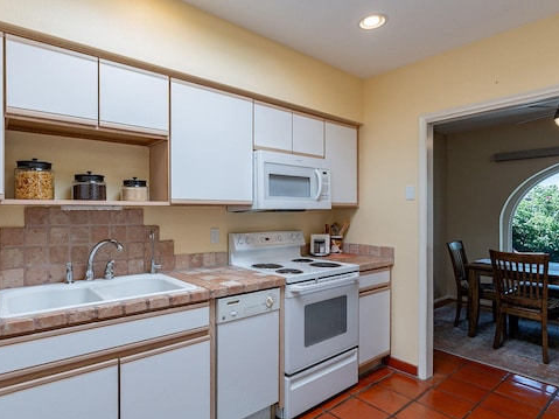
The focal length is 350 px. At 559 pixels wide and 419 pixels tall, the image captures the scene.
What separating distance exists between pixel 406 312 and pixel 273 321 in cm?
132

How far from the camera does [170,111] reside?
1.87m

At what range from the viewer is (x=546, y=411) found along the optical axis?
92.7 inches

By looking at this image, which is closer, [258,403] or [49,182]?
[49,182]

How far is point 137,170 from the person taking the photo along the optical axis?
6.69ft

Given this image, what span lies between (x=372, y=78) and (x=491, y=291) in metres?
2.39

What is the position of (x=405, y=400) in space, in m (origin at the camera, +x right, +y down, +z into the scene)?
(0.83, 1.27, 2.41)

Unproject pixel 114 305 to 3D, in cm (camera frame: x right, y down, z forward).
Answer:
(-68, 39, 138)

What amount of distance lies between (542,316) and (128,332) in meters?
3.30

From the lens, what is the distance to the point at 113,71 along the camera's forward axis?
1667 mm

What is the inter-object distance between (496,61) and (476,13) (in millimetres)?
416

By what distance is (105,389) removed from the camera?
1.37m

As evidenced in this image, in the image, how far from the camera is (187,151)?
1945 mm

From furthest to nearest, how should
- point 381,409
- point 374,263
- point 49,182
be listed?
point 374,263, point 381,409, point 49,182

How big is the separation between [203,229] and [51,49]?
4.34 ft

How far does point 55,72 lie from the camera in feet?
4.87

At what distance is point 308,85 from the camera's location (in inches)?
103

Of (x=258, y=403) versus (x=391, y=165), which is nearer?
(x=258, y=403)

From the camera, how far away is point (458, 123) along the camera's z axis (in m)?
4.58

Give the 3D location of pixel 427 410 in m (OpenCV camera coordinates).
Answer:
(0.93, 1.27, 2.31)

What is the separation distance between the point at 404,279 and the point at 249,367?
1.51m

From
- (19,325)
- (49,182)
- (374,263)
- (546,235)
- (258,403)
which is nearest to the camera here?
(19,325)

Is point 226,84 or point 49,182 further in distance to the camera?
point 226,84
